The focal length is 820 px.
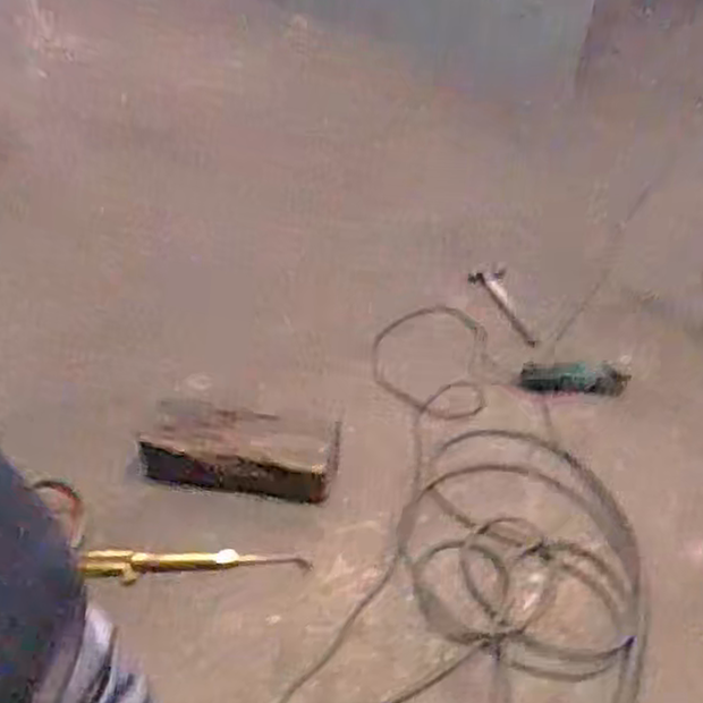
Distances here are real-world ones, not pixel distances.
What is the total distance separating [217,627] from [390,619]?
0.333m

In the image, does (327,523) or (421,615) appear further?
(327,523)

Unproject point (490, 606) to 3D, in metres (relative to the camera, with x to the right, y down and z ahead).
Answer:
(0.270, 0.497, 1.532)

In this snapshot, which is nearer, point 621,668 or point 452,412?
point 621,668

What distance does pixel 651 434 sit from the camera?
1957mm

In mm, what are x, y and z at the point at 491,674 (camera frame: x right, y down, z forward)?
(257, 596, 1435)

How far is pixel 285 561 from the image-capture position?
1.639 m

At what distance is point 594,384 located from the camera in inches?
77.95

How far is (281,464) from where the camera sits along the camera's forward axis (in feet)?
5.560

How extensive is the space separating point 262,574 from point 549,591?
1.883 ft

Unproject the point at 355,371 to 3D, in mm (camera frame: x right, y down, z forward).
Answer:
(13, 56, 2055)

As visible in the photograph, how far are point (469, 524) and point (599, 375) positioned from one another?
0.551 metres

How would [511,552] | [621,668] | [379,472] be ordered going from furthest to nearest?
[379,472], [511,552], [621,668]

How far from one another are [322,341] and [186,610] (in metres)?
0.772

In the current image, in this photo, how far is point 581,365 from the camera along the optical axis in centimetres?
199.4

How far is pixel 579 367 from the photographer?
1.991 meters

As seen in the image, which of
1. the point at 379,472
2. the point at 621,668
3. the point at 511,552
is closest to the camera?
the point at 621,668

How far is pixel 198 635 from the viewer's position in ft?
5.023

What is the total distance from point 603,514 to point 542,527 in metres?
0.160

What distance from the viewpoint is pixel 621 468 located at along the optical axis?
1.892 meters

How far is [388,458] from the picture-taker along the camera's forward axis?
183.8cm

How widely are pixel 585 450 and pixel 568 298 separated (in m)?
0.532
